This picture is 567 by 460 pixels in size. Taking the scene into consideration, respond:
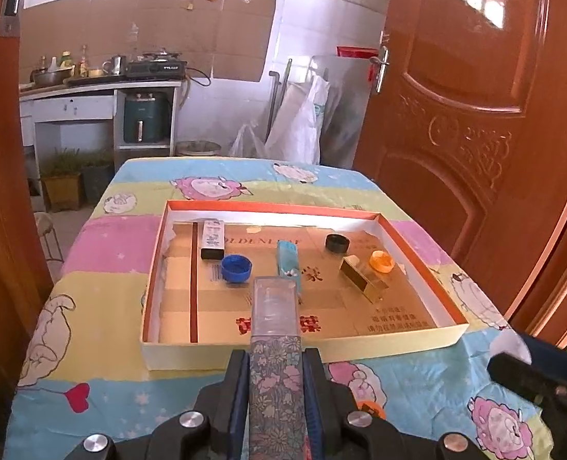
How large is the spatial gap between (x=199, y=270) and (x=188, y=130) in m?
1.909

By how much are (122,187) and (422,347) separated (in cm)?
49.3

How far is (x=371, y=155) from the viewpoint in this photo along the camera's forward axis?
1.125m

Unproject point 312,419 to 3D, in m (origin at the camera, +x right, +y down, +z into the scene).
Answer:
(0.009, 0.055, 0.080)

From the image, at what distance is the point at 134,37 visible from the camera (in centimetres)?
163.3

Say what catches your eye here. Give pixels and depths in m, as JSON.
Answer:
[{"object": "blue cap", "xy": [236, 270], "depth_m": 0.314}, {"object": "teal box", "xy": [288, 258], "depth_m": 0.337}, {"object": "black-and-white box", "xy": [212, 238], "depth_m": 0.346}, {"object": "black cap", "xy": [336, 242], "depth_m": 0.412}, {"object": "orange-rimmed tray", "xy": [331, 346], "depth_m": 0.231}, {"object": "orange cap", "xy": [381, 260], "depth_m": 0.382}]

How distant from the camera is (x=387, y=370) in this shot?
0.809 feet

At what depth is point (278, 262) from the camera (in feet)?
1.097

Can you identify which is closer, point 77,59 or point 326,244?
point 326,244

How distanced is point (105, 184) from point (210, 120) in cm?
80.6

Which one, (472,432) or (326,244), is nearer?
(472,432)

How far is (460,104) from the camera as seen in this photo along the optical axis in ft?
2.295

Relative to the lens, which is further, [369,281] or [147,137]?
[147,137]

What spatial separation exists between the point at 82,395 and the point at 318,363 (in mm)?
185

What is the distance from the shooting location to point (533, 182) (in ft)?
1.679

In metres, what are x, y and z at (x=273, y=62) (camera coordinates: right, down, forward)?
(-0.061, -1.176, 1.980)

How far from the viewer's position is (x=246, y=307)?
283 mm

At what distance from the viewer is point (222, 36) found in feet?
5.904
